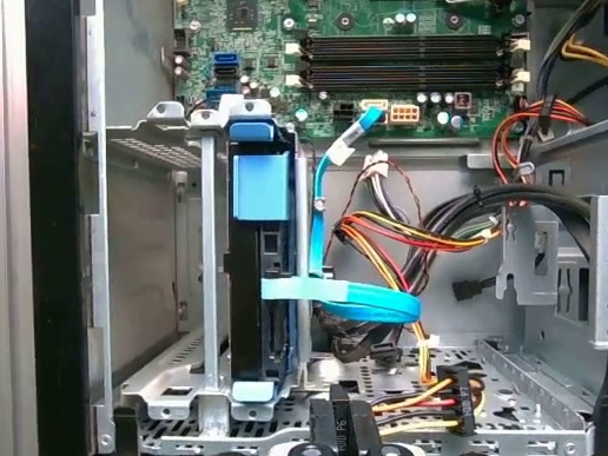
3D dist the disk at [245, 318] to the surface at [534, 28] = 0.288 m
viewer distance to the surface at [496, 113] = 0.318 m
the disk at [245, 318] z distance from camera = 0.192 m
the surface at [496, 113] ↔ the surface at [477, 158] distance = 0.032 m
